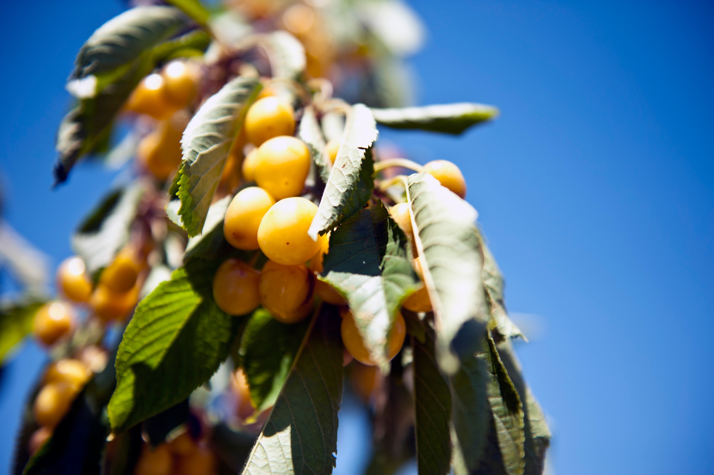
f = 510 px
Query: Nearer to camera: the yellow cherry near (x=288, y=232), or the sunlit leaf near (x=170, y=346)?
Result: yellow cherry
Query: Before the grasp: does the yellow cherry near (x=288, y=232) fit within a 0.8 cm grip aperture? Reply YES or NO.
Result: NO
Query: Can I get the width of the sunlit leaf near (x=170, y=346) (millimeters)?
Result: 36
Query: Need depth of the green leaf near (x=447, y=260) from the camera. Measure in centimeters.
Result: 13.6
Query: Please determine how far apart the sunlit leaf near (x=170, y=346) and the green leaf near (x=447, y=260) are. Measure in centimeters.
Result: 11.2
